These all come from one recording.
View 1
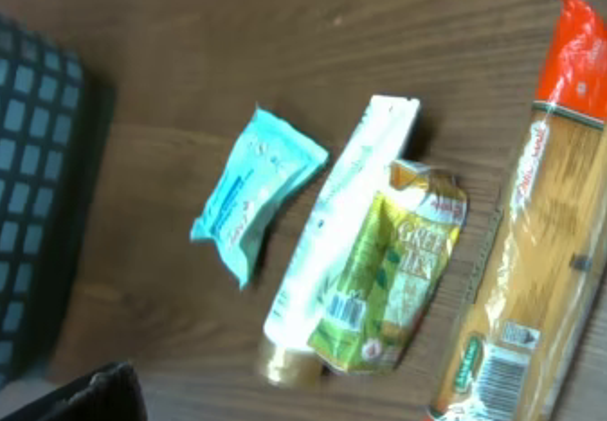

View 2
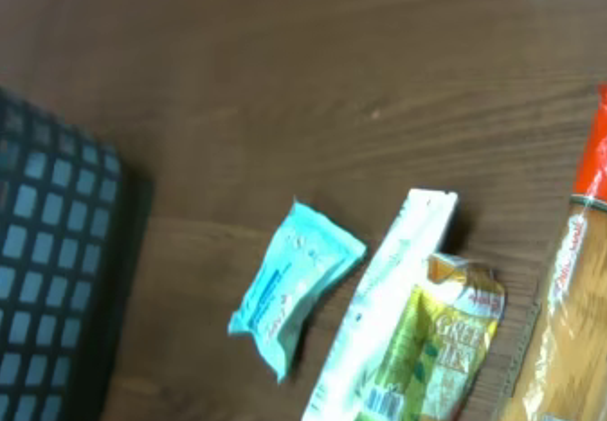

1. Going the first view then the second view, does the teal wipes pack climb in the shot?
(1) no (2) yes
(1)
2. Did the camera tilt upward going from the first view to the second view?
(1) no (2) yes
(2)
